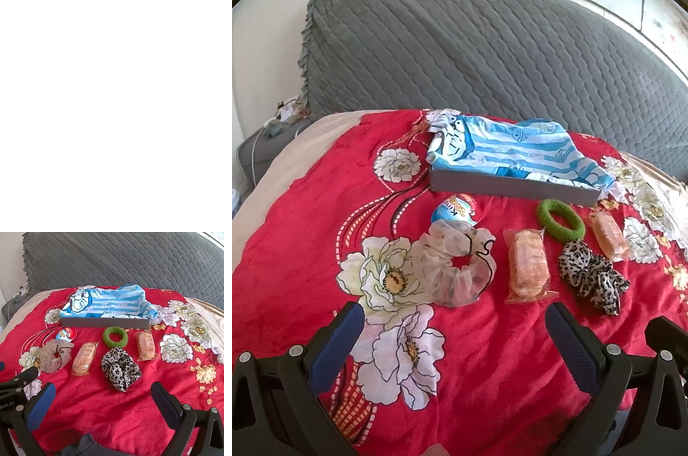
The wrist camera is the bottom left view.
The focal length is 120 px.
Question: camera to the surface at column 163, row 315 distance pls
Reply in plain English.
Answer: About 39.7 centimetres.

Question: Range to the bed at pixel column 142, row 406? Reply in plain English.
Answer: 18.5 centimetres.

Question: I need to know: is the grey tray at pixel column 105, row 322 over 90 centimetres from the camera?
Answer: no

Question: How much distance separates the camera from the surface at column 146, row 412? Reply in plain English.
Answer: Roughly 18.1 centimetres from the viewpoint.

